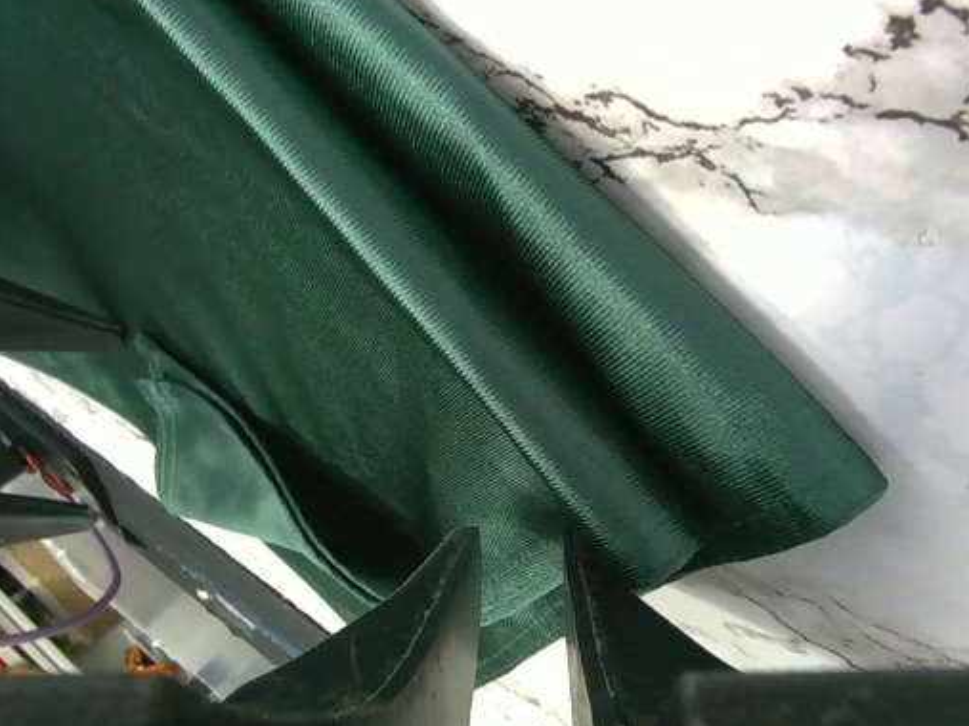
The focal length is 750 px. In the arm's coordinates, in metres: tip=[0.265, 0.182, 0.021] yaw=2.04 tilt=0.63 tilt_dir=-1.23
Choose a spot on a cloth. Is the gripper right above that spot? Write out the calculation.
Cloth: at (129, 104)
Going straight down, the gripper lands at: (528, 538)
Offset right in the image ≈ -0.099 m
Offset up in the image ≈ 0.064 m
Image right, in the arm's axes = (cos(yaw), sin(yaw)) = (cos(2.04), sin(2.04)) = (-0.452, 0.892)
Image up, in the arm's axes = (-sin(yaw), cos(yaw)) = (-0.892, -0.452)
Move = offset right × image right + offset up × image up = -0.099 × (-0.452, 0.892) + 0.064 × (-0.892, -0.452) = (-0.012, -0.117) m
Target = tip + move = (0.265, 0.182) + (-0.012, -0.117) = (0.253, 0.065) m
Distance to move = √((-0.012)² + (-0.117)²) = 0.118 m
Lined up (within 0.02 m)? 0.118 ≥ 0.02, so no
